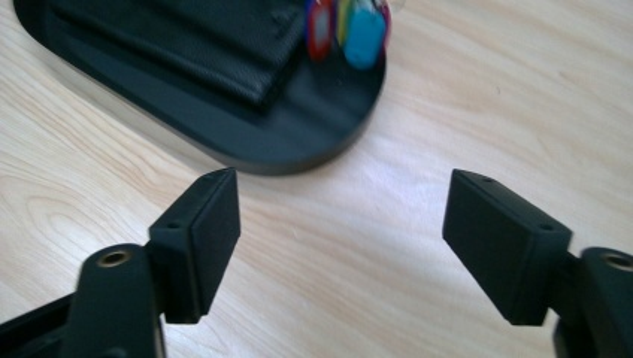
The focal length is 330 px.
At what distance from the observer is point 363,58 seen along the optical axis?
23.5 cm

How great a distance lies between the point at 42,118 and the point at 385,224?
26.1 centimetres

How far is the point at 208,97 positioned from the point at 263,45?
0.182 ft

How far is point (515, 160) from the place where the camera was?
230 millimetres

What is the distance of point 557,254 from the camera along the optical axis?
69mm

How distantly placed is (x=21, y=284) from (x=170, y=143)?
127mm

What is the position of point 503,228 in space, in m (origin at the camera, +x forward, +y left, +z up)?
(0.077, -0.045, -0.012)

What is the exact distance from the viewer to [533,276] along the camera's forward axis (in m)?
0.071

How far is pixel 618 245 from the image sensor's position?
213 mm

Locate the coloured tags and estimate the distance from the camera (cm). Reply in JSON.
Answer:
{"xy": [351, 30], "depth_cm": 22.2}

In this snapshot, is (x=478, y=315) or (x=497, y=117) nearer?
(x=478, y=315)

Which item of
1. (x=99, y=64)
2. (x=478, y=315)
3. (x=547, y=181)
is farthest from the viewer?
(x=99, y=64)

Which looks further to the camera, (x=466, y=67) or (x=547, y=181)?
(x=466, y=67)

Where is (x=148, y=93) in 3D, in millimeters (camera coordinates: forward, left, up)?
(242, 125, 64)

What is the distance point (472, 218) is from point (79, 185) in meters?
0.247

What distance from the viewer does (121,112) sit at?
9.44 inches

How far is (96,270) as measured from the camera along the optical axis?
63 millimetres

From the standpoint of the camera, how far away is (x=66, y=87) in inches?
9.68
